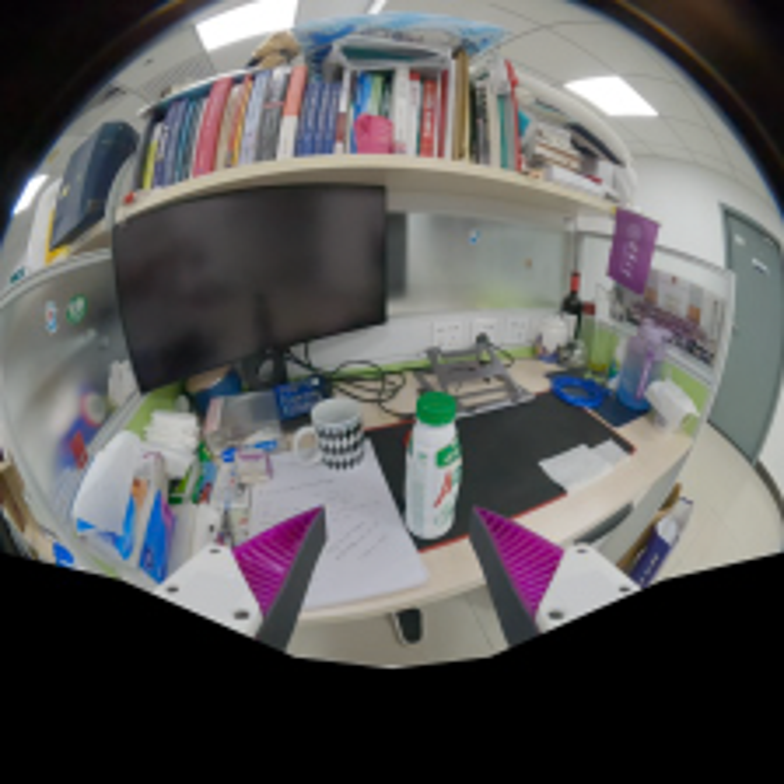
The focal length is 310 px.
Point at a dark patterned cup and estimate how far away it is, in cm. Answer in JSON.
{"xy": [337, 435], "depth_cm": 44.7}
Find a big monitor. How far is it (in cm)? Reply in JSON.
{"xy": [253, 278], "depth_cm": 49.1}
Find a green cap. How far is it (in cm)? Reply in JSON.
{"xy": [435, 411], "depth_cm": 29.9}
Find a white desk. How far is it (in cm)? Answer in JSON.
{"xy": [589, 484], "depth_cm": 42.5}
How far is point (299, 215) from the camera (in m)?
0.486
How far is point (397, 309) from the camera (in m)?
0.769
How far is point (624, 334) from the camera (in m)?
0.624
